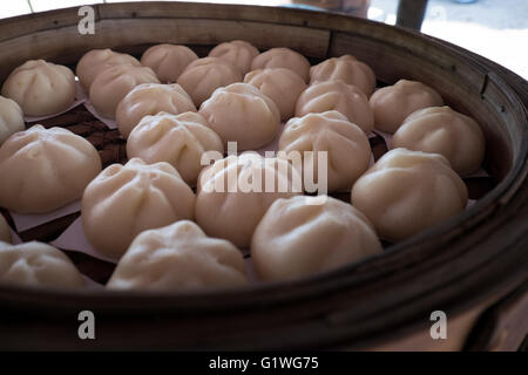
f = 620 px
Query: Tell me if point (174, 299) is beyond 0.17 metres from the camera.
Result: yep
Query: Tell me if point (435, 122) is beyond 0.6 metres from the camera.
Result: nope
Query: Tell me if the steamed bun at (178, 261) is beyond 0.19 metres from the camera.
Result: yep
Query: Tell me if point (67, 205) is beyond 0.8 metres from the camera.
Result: nope
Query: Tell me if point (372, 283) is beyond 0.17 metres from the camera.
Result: yep
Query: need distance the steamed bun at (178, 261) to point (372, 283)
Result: 0.107 metres
